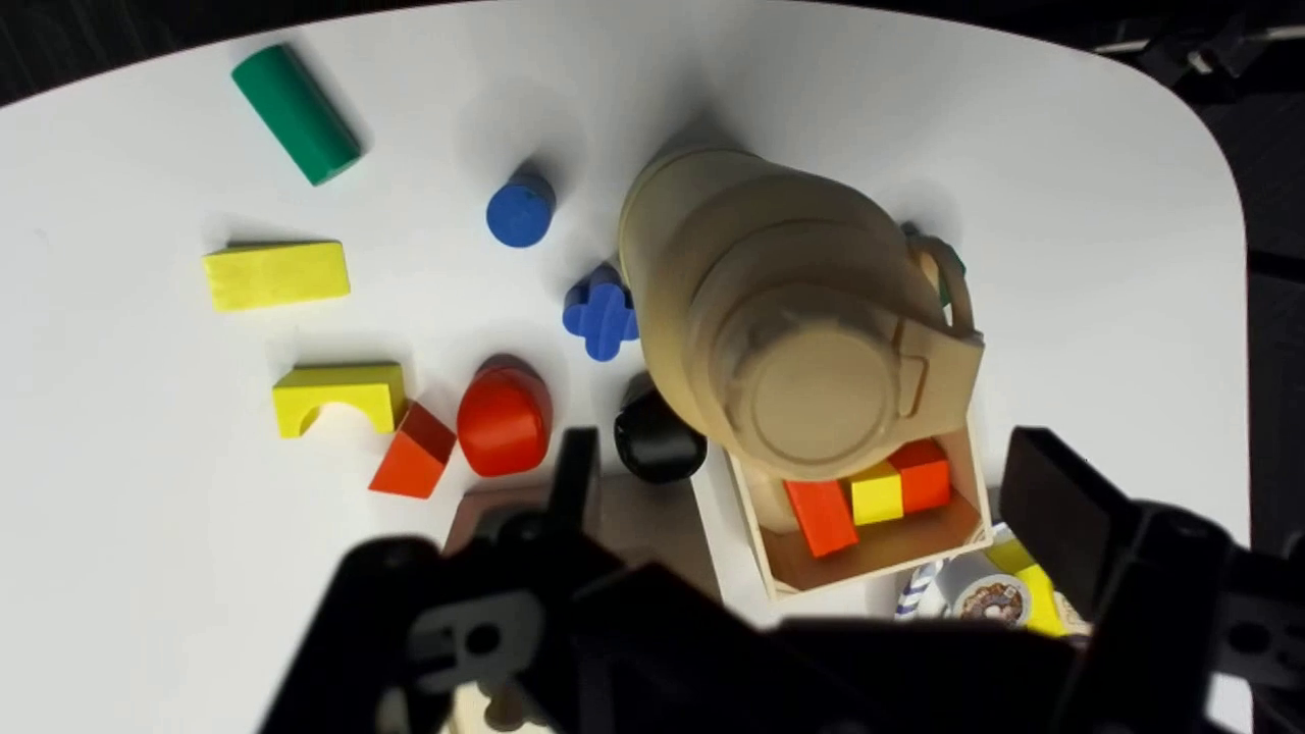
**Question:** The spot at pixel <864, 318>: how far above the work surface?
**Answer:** It's 26.2 centimeters up.

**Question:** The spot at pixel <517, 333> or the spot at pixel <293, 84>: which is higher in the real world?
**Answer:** It's the spot at pixel <293, 84>.

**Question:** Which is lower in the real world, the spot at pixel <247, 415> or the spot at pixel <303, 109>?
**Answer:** The spot at pixel <247, 415> is lower.

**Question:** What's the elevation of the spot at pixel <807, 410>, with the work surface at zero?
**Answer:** It's 26.7 centimeters up.

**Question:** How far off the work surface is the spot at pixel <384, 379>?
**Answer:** It's 2.1 centimeters up.

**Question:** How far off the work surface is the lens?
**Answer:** It's 42.4 centimeters up.

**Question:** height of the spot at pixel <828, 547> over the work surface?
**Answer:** It's 4.7 centimeters up.

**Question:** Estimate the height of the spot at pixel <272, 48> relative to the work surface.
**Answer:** It's 1.9 centimeters up.

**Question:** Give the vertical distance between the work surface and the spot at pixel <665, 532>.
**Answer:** It's 6.4 centimeters up.

